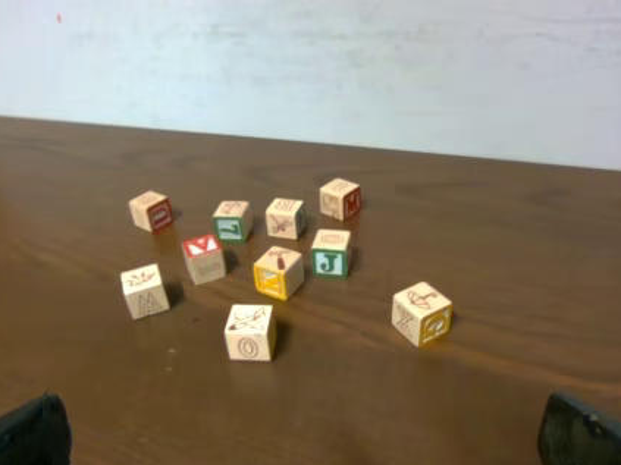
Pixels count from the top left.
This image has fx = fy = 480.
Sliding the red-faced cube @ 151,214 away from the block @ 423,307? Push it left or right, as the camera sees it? left
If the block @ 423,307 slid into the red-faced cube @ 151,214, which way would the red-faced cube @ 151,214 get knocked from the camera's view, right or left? left
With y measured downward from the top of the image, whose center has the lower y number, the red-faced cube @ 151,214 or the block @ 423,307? the red-faced cube
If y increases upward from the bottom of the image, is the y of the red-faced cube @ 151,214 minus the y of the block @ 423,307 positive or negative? positive
